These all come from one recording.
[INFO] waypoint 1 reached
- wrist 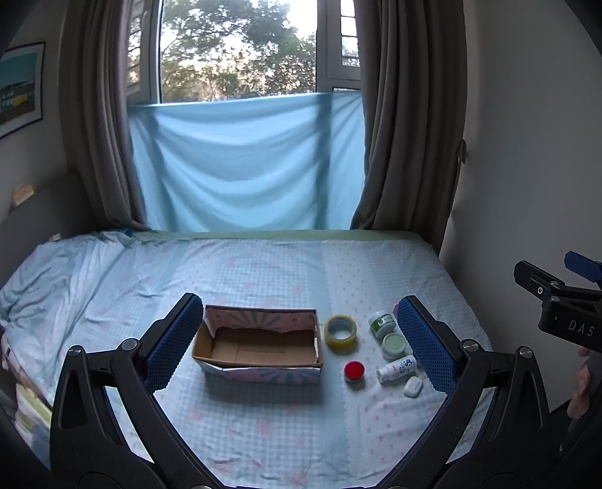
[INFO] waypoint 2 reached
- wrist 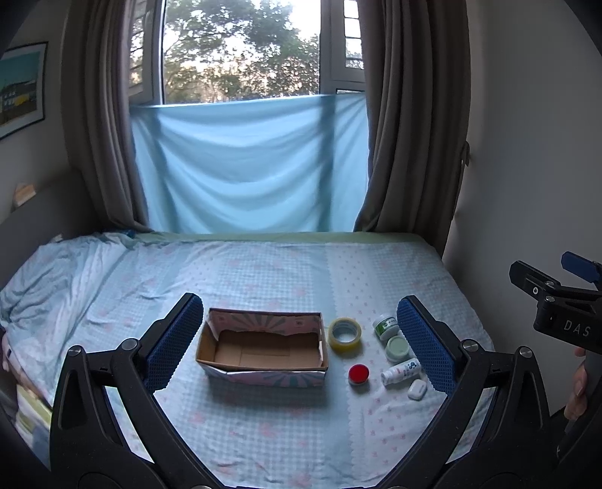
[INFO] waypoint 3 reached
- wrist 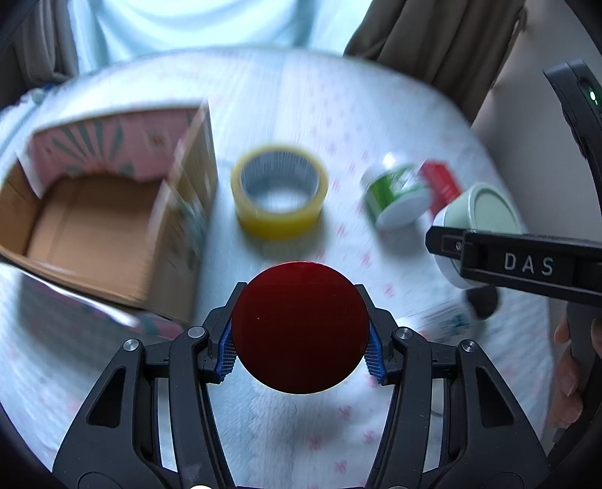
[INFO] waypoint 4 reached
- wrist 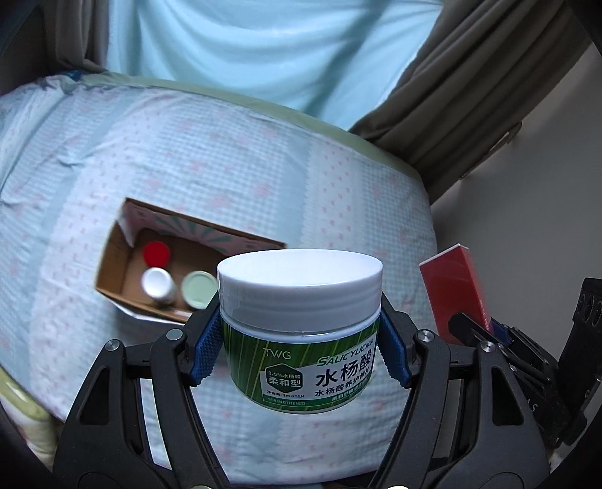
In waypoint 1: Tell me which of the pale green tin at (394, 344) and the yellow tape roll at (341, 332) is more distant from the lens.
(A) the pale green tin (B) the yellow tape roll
B
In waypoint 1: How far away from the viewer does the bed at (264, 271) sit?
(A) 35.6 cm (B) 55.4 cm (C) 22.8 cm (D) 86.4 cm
D
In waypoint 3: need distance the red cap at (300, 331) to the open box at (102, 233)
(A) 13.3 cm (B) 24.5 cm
B
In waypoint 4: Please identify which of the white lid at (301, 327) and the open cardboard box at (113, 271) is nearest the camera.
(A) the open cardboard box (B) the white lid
B
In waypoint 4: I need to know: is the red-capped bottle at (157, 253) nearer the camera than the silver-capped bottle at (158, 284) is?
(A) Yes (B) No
B
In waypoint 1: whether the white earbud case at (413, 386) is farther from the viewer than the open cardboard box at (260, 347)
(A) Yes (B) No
B
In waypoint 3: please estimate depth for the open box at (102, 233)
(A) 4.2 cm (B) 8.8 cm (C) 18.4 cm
C
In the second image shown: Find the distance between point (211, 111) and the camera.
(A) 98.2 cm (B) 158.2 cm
A
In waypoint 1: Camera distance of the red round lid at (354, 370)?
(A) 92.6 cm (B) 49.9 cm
B
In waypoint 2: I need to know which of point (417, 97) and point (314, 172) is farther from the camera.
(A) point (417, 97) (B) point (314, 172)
B
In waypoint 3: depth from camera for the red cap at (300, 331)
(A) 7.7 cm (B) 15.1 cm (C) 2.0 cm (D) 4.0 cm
A
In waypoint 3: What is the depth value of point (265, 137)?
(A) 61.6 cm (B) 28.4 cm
B
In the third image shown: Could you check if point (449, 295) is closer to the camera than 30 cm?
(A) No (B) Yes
B
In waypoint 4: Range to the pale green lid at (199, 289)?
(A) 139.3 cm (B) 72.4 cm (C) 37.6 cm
C
